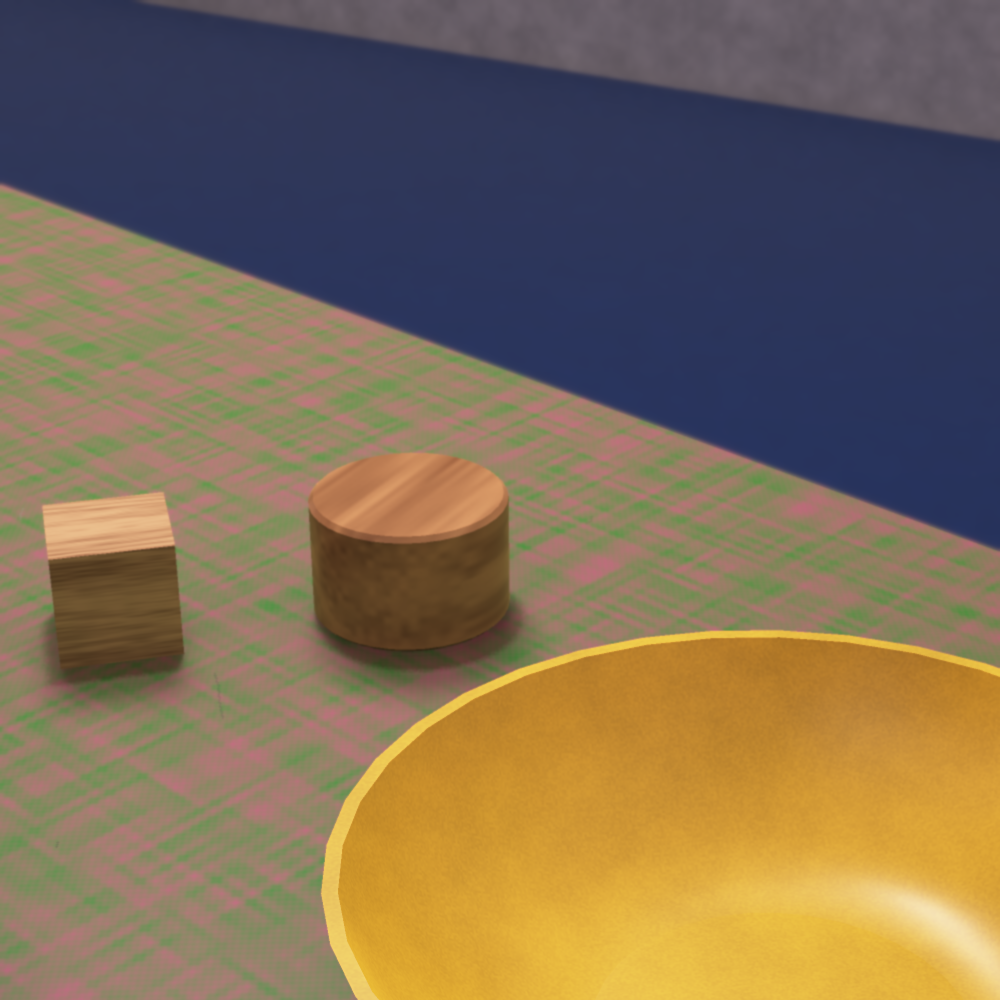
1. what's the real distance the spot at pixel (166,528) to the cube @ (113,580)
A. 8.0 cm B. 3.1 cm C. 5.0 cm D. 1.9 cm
D.
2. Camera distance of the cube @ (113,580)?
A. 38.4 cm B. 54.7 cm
B.
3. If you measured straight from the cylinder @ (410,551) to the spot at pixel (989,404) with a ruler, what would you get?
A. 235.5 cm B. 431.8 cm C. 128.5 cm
A.
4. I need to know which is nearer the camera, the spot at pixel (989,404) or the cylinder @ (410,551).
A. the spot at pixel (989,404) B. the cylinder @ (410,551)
B.
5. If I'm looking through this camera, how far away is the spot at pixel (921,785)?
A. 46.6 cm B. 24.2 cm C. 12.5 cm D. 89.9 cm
A.
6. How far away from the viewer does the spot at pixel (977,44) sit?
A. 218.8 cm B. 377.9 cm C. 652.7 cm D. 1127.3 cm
B.
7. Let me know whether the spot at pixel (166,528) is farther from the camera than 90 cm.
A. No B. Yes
A.
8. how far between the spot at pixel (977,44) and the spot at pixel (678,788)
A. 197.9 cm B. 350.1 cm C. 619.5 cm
B.
